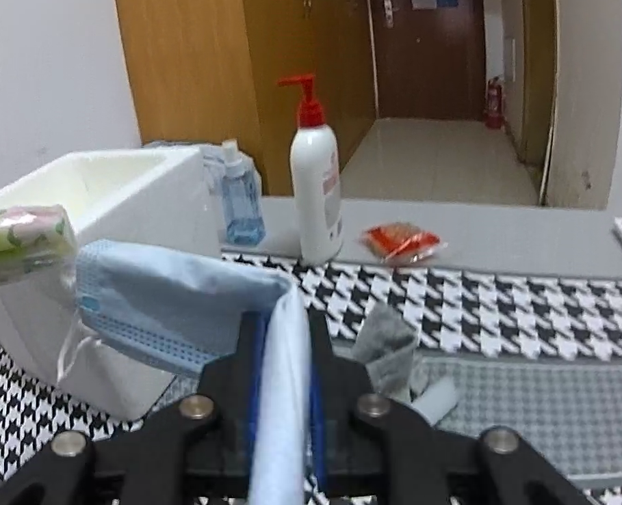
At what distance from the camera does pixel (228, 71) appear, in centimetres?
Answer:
143.9 centimetres
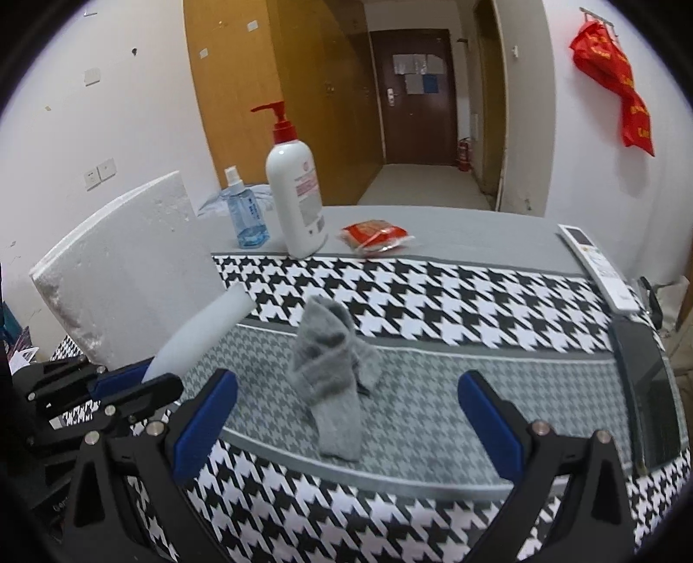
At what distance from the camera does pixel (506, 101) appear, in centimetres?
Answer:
119.3 centimetres
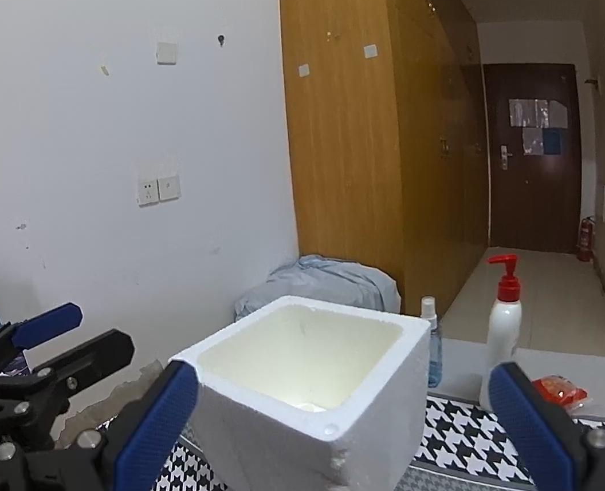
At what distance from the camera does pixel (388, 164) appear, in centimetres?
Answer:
145.6 centimetres
